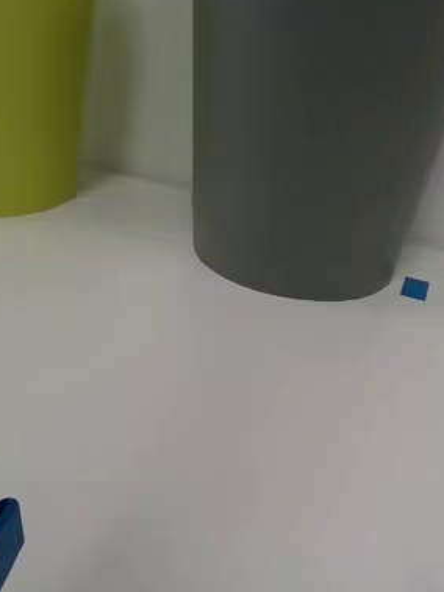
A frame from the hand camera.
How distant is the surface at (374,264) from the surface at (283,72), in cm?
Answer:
Just about 14.3 cm.
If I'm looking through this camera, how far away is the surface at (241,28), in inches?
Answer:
The depth is 13.9 in.
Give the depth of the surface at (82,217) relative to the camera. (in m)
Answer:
Somewhere near 0.504 m.
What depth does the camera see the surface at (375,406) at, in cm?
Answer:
I'd say 31.4 cm.
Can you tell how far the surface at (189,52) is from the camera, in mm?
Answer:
Roughly 552 mm from the viewpoint.
